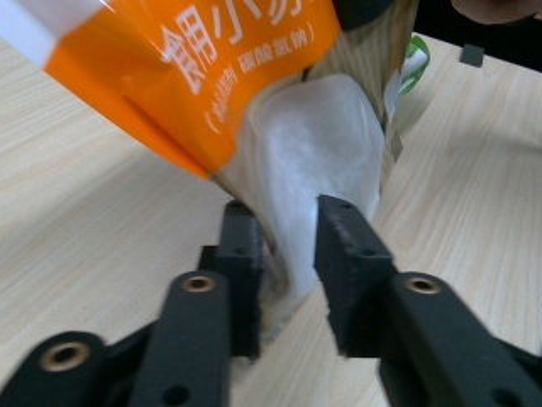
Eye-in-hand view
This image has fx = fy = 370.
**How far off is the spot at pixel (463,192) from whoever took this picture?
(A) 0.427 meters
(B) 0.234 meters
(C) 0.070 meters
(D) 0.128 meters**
B

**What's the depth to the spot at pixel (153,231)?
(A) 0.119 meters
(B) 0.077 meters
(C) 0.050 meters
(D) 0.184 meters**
D

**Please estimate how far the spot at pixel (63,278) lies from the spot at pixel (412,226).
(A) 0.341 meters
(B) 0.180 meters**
B

